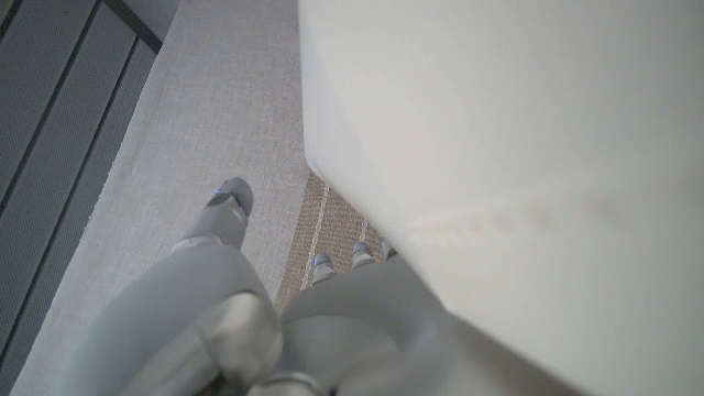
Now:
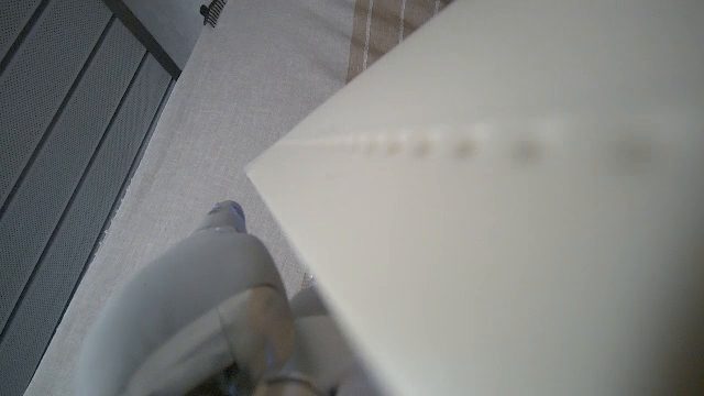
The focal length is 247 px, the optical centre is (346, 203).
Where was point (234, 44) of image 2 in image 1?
[213, 16]
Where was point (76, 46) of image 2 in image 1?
[61, 33]
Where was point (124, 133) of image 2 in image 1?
[119, 122]
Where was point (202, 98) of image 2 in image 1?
[182, 75]
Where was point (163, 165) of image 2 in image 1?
[143, 147]
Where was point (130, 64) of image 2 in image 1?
[120, 50]
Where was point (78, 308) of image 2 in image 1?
[65, 293]
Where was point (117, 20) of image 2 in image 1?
[102, 3]
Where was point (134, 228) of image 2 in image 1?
[117, 212]
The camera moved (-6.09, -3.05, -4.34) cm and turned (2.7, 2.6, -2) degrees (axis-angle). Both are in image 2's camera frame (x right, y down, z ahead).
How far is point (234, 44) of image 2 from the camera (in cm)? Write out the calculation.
Same point in image 1: (213, 16)
Lens distortion: small, but non-square pixels can throw off triangulation
Estimated depth ~ 82.2 cm
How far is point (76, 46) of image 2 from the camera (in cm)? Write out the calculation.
Same point in image 1: (61, 33)
Lens distortion: small, but non-square pixels can throw off triangulation
Estimated depth ~ 105.0 cm
